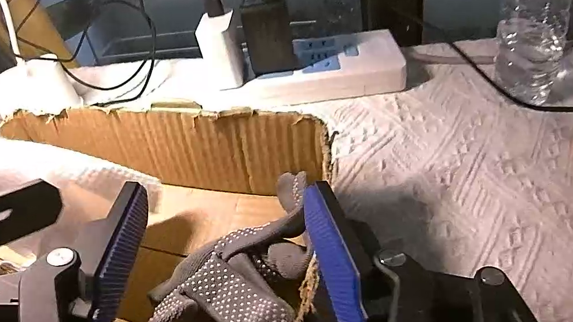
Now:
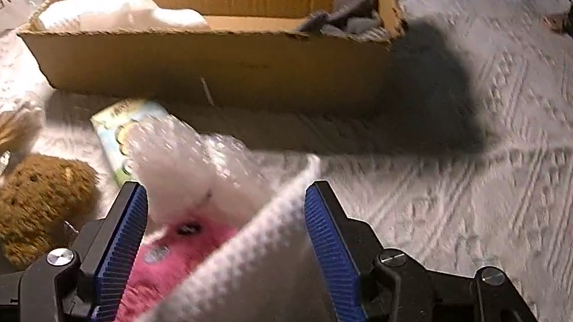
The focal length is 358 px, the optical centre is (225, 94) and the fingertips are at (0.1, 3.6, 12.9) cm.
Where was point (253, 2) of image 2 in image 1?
[181, 172]
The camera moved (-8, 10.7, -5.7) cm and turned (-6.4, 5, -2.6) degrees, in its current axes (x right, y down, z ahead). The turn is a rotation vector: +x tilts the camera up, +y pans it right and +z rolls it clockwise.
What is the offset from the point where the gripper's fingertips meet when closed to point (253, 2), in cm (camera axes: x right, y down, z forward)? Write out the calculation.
In image 1: (181, 172)
Lens distortion: small
With the camera's turn undone = (181, 172) rotated by (6.4, -5, 2.6) degrees = (147, 129)
Disparity in y = 129 − 2 = 127 px
Pixels from centre = 129 − 94 = 35 px
Depth = (focal length × move down − pixels from centre × move ahead) / disparity = (358 × 10.7 − 35 × (-5.7)) / 127 = (3830.6 − (-199.5)) / 127 = 4030.1 / 127 = 31.7 cm
Right of the camera ≈ 2.5 cm
Down from the camera ≈ -8.3 cm
Offset = (right, down, depth) − fingertips = (2.5, -8.3, 31.7) − (0.1, 3.6, 12.9) = (2.4, -11.9, 18.8) cm
If I closed now, would that point be between the fingertips? no
